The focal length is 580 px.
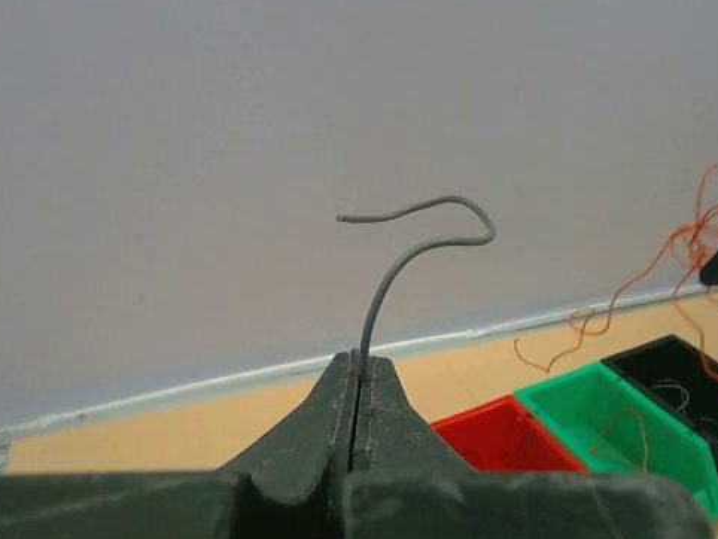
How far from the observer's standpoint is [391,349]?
0.768 metres

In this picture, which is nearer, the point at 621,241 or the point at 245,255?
the point at 245,255

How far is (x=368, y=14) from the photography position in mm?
571

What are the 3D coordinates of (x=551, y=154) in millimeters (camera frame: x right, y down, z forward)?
(237, -141, 712)

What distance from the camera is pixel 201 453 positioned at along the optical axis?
1.997ft

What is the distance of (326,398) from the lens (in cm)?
10.9

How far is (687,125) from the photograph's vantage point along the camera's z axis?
29.73 inches

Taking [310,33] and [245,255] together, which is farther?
[245,255]

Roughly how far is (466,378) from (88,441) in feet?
1.427

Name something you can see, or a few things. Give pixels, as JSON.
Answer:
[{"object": "orange strands", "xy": [705, 252]}]

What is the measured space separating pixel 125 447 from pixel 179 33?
1.362 feet

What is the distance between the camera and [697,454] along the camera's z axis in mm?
509

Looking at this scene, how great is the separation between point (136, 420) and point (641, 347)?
57.3 centimetres

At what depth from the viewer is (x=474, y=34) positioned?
2.007 ft

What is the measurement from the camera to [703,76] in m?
0.725

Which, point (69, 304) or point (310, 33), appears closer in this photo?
point (310, 33)

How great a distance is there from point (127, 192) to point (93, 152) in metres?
0.047

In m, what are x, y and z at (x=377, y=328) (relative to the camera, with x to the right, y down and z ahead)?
(0.025, 0.077, 0.760)
